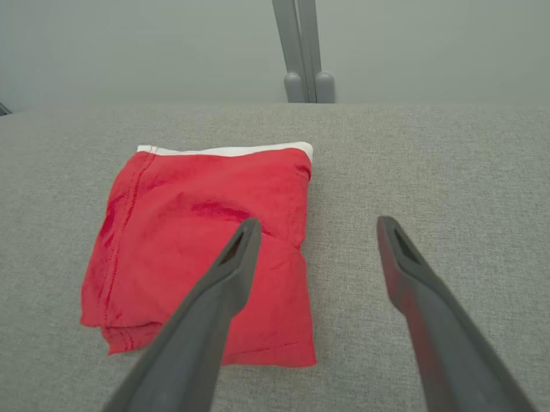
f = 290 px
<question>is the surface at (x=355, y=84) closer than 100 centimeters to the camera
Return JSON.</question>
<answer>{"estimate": true}</answer>
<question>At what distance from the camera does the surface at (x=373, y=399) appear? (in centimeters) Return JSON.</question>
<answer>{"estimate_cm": 17.1}</answer>
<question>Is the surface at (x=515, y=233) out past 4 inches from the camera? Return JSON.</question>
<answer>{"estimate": true}</answer>
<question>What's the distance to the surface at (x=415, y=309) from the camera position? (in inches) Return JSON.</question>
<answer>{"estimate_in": 2.8}</answer>
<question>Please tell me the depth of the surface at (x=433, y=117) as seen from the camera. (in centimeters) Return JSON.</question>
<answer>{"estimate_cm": 30.5}</answer>
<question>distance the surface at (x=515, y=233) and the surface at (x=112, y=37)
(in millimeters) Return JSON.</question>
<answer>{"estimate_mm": 814}</answer>
